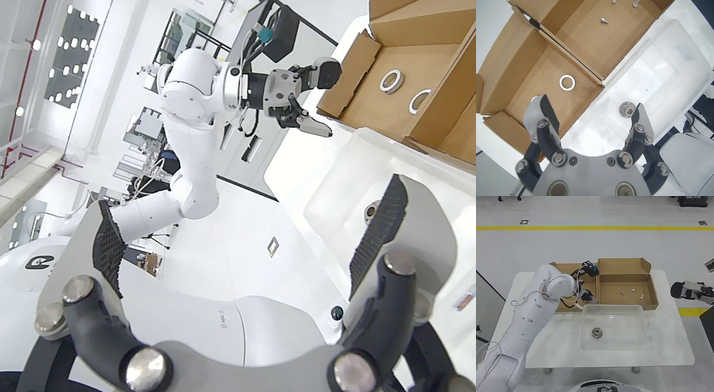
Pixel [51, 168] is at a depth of 5.71 m.
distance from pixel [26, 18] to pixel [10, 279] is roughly 6.45 m
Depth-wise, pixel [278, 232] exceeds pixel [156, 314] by 1.74 m.
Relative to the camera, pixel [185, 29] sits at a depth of 5.03 m.
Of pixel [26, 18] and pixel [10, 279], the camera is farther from pixel [26, 18].
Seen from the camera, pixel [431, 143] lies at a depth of 0.42 m.
